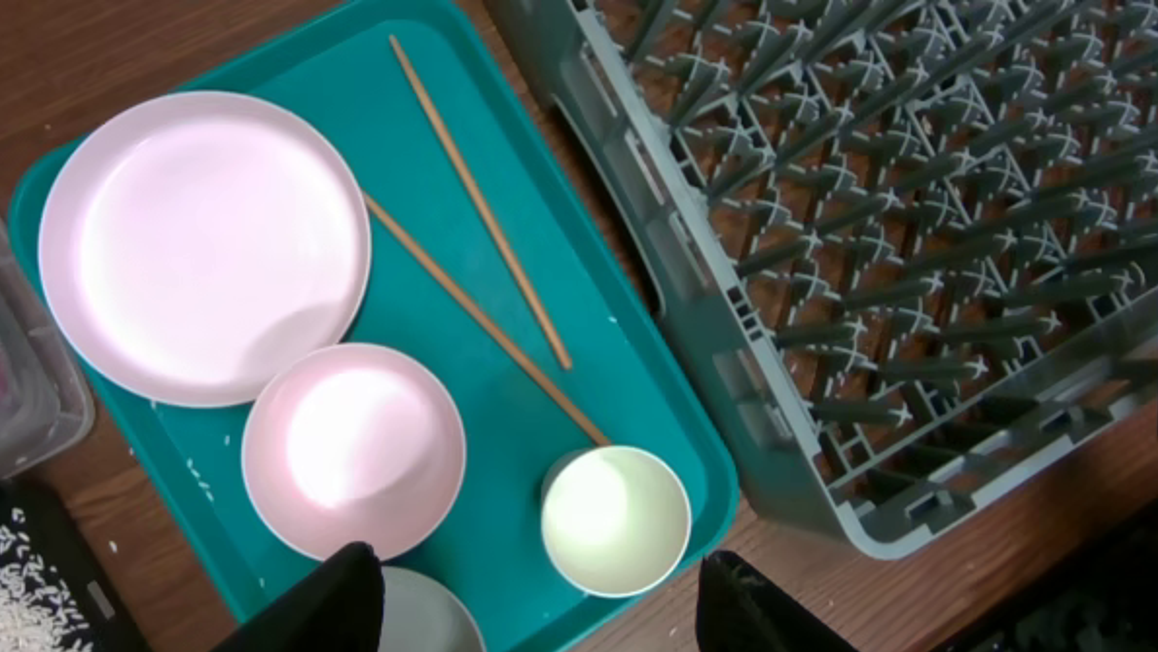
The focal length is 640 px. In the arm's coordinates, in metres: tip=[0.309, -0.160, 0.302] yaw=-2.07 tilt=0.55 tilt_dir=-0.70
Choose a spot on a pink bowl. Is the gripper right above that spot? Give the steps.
Pink bowl: pixel (353, 438)
Spot straight below the gripper: (480, 442)
Offset right in the image ~ -0.077 m
Offset up in the image ~ 0.002 m
Image right, in the arm's axes = (cos(yaw), sin(yaw)) = (cos(-2.07), sin(-2.07)) = (-0.479, -0.878)
Image up, in the arm's axes = (-sin(yaw), cos(yaw)) = (0.878, -0.479)
Move = offset right * image right + offset up * image up = -0.077 * (-0.479, -0.878) + 0.002 * (0.878, -0.479) = (0.039, 0.067) m
Target = tip + move = (0.309, -0.160) + (0.039, 0.067) = (0.348, -0.093) m
Distance to move = sqrt(0.039**2 + 0.067**2) = 0.078 m
Lined up (within 0.02 m)? 0.078 >= 0.02, so no
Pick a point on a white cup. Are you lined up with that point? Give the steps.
White cup: pixel (615, 512)
Spot straight below the gripper: (480, 442)
Offset right in the image ~ 0.074 m
Offset up in the image ~ -0.035 m
Image right, in the arm's axes = (cos(yaw), sin(yaw)) = (cos(-2.07), sin(-2.07)) = (-0.479, -0.878)
Image up, in the arm's axes = (-sin(yaw), cos(yaw)) = (0.878, -0.479)
Move = offset right * image right + offset up * image up = 0.074 * (-0.479, -0.878) + (-0.035) * (0.878, -0.479) = (-0.066, -0.048) m
Target = tip + move = (0.309, -0.160) + (-0.066, -0.048) = (0.243, -0.208) m
Distance to move = sqrt((-0.066)**2 + (-0.048)**2) = 0.082 m
Lined up (within 0.02 m)? 0.082 >= 0.02, so no
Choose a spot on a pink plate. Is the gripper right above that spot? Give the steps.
Pink plate: pixel (205, 234)
Spot straight below the gripper: (480, 442)
Offset right in the image ~ -0.170 m
Offset up in the image ~ 0.125 m
Image right, in the arm's axes = (cos(yaw), sin(yaw)) = (cos(-2.07), sin(-2.07)) = (-0.479, -0.878)
Image up, in the arm's axes = (-sin(yaw), cos(yaw)) = (0.878, -0.479)
Move = offset right * image right + offset up * image up = -0.170 * (-0.479, -0.878) + 0.125 * (0.878, -0.479) = (0.191, 0.089) m
Target = tip + move = (0.309, -0.160) + (0.191, 0.089) = (0.500, -0.071) m
Distance to move = sqrt(0.191**2 + 0.089**2) = 0.211 m
Lined up (within 0.02 m)? 0.211 >= 0.02, so no
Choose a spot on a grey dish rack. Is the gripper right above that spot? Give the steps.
Grey dish rack: pixel (880, 164)
Spot straight below the gripper: (480, 442)
Offset right in the image ~ 0.264 m
Offset up in the image ~ 0.189 m
Image right, in the arm's axes = (cos(yaw), sin(yaw)) = (cos(-2.07), sin(-2.07)) = (-0.479, -0.878)
Image up, in the arm's axes = (-sin(yaw), cos(yaw)) = (0.878, -0.479)
Move = offset right * image right + offset up * image up = 0.264 * (-0.479, -0.878) + 0.189 * (0.878, -0.479) = (0.039, -0.322) m
Target = tip + move = (0.309, -0.160) + (0.039, -0.322) = (0.348, -0.482) m
Distance to move = sqrt(0.039**2 + (-0.322)**2) = 0.324 m
Lined up (within 0.02 m)? 0.324 >= 0.02, so no
